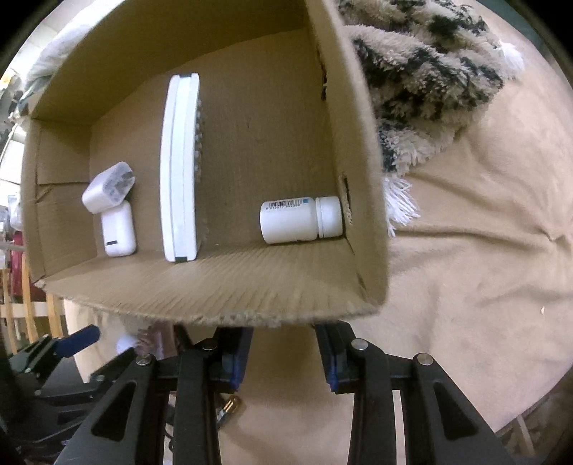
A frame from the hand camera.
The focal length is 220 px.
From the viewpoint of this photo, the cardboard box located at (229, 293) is 7.4cm away.
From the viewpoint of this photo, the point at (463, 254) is 11.5cm away.
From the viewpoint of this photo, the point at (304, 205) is 12.4cm away.
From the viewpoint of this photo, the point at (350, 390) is 6.4cm away.
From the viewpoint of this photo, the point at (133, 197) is 16.8cm away.
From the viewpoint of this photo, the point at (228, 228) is 15.3cm away.
